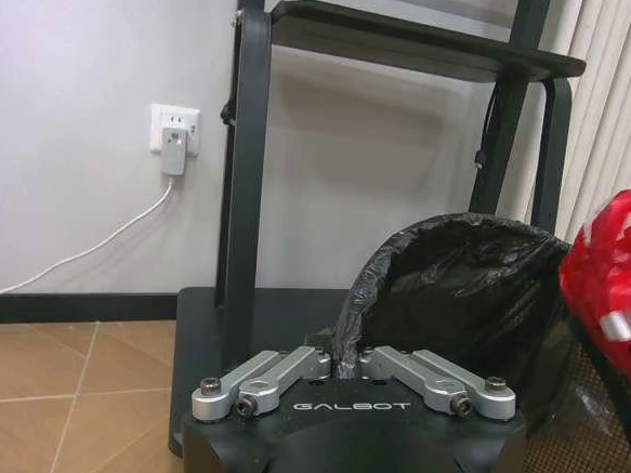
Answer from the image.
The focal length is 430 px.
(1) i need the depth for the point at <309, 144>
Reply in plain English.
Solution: Somewhere near 88.6 cm.
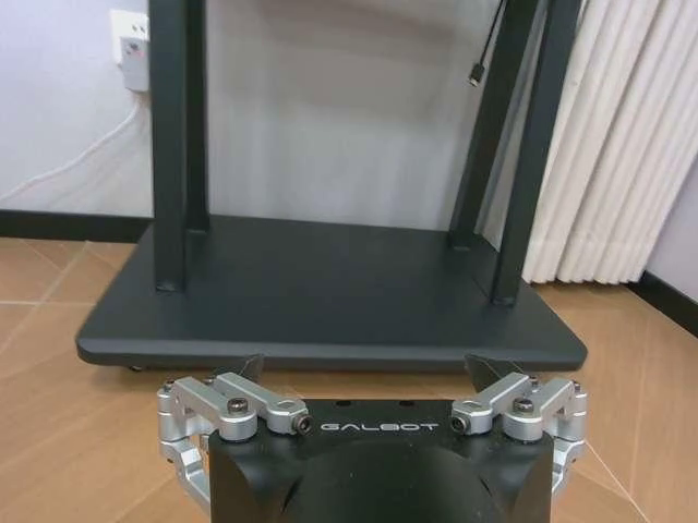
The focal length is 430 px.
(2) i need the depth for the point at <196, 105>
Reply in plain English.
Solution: Somewhere near 69.3 cm.
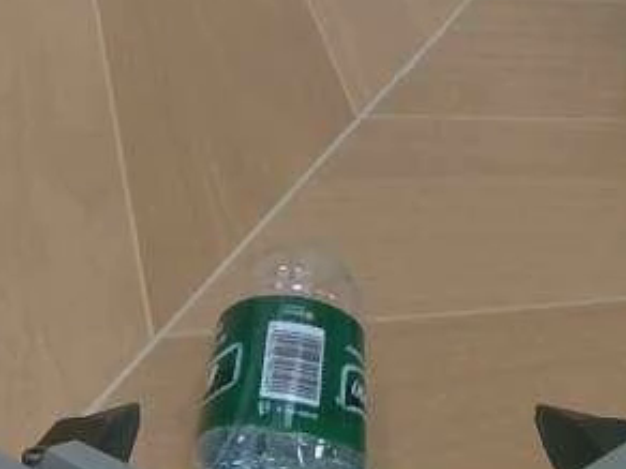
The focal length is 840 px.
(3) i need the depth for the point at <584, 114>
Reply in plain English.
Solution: Somewhere near 56.4 cm.
